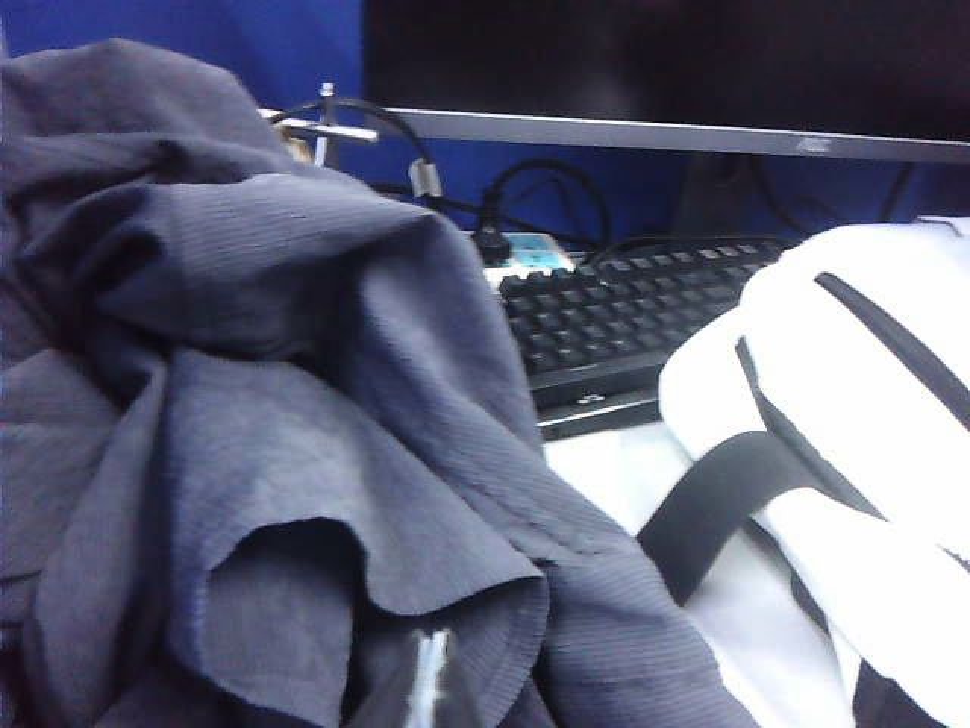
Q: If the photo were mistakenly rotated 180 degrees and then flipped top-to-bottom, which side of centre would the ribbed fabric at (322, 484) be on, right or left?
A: Right
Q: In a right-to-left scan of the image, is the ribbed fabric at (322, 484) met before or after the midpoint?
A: After
